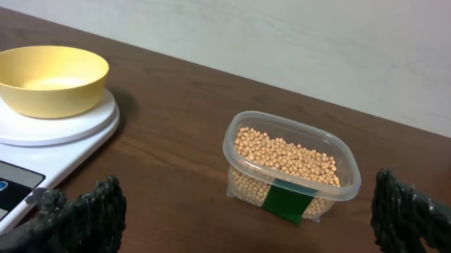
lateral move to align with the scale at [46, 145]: Left by 8.3 in
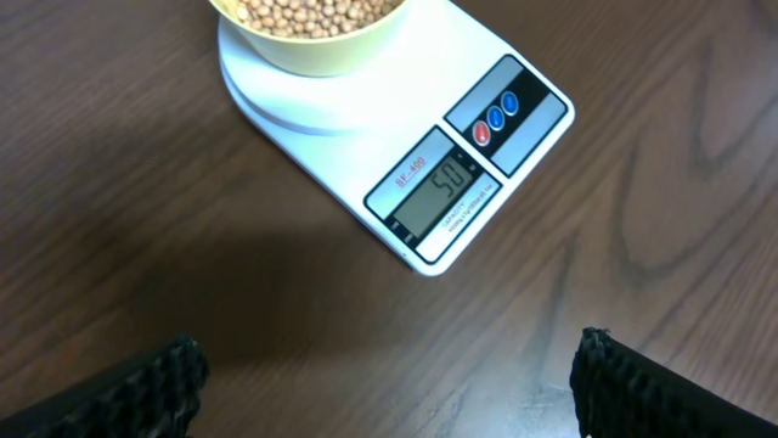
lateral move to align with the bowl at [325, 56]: Left by 1.4 in
